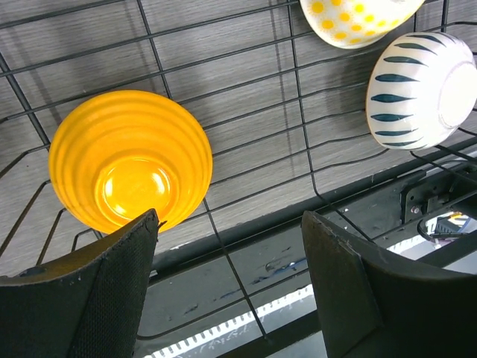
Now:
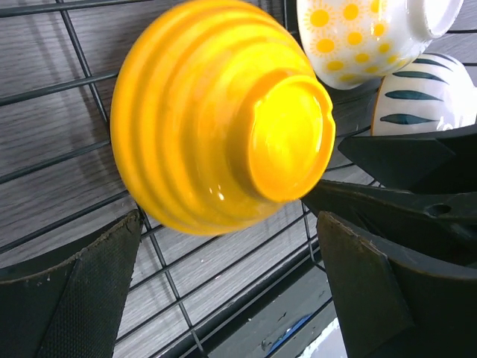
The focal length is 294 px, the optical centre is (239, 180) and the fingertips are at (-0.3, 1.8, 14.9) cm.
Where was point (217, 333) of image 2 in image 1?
[233, 245]
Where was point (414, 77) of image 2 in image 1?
[398, 62]
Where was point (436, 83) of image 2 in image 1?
[415, 67]
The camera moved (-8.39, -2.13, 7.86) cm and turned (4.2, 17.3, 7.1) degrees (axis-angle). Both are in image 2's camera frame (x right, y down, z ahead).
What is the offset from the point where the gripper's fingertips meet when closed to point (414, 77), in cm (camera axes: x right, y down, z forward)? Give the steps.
Same point in image 1: (398, 62)
Lens distortion: small
Without the rotation = (398, 62) rotated by (-4.2, -17.3, -7.1) degrees = (282, 85)
Parallax in x = 282 − 414 = -132 px
Pixels from centre = 282 − 239 = 43 px
Depth = (focal length × move right − pixels from centre × move ahead) / parallax = (294 × (-8.39) − 43 × 7.86) / (-132) = (-2466.66 − 337.98) / (-132) = -2804.64 / (-132) = 21.2 cm
Right of the camera ≈ 12.8 cm
Down from the camera ≈ -7.5 cm
From the fingertips = (right, down, depth) − fingertips = (12.8, -7.5, 21.2) − (-0.3, 1.8, 14.9) = (13.1, -9.3, 6.3) cm
If I closed now, would that point be between the fingertips? no
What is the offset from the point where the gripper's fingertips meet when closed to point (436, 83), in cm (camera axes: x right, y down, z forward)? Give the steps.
Same point in image 1: (415, 67)
Lens distortion: small
Without the rotation = (415, 67) rotated by (-4.2, -17.3, -7.1) degrees = (296, 89)
Parallax in x = 296 − 436 = -140 px
Pixels from centre = 296 − 239 = 57 px
Depth = (focal length × move right − pixels from centre × move ahead) / parallax = (294 × (-8.39) − 57 × 7.86) / (-140) = (-2466.66 − 448.02) / (-140) = -2914.68 / (-140) = 20.8 cm
Right of the camera ≈ 14.1 cm
Down from the camera ≈ -7.0 cm
From the fingertips = (right, down, depth) − fingertips = (14.1, -7.0, 20.8) − (-0.3, 1.8, 14.9) = (14.4, -8.8, 5.9) cm
If I closed now, would that point be between the fingertips? no
